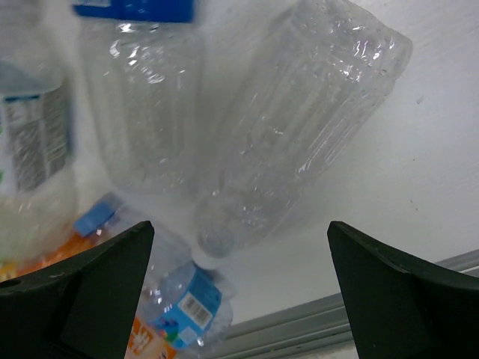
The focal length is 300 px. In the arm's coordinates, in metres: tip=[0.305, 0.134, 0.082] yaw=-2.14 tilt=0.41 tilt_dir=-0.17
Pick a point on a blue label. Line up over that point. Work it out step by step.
Blue label: at (185, 323)
Spot straight below the gripper: (258, 159)
Error right in the image: about -0.052 m
Error up in the image: about -0.125 m
Image right, in the arm's axes = (cos(yaw), sin(yaw)) = (cos(-2.14), sin(-2.14)) = (-0.539, -0.842)
Image up, in the arm's axes = (-sin(yaw), cos(yaw)) = (0.842, -0.539)
Move = error right * image right + error up * image up = -0.052 * (-0.539, -0.842) + (-0.125) * (0.842, -0.539) = (-0.077, 0.111) m
Goal = tip + move = (0.305, 0.134) + (-0.077, 0.111) = (0.228, 0.245) m
Distance to move = sqrt((-0.077)^2 + 0.111^2) = 0.135 m
Already lined up (within 0.02 m)? 0.135 >= 0.02, so no
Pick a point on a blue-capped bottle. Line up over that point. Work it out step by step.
Blue-capped bottle: at (142, 48)
Spot straight below the gripper: (258, 159)
Error right in the image: about -0.080 m
Error up in the image: about 0.079 m
Image right, in the arm's axes = (cos(yaw), sin(yaw)) = (cos(-2.14), sin(-2.14)) = (-0.539, -0.842)
Image up, in the arm's axes = (-sin(yaw), cos(yaw)) = (0.842, -0.539)
Move = error right * image right + error up * image up = -0.080 * (-0.539, -0.842) + 0.079 * (0.842, -0.539) = (0.110, 0.025) m
Goal = tip + move = (0.305, 0.134) + (0.110, 0.025) = (0.415, 0.159) m
Distance to move = sqrt(0.110^2 + 0.025^2) = 0.113 m
Already lined up (within 0.02 m)? 0.113 >= 0.02, so no
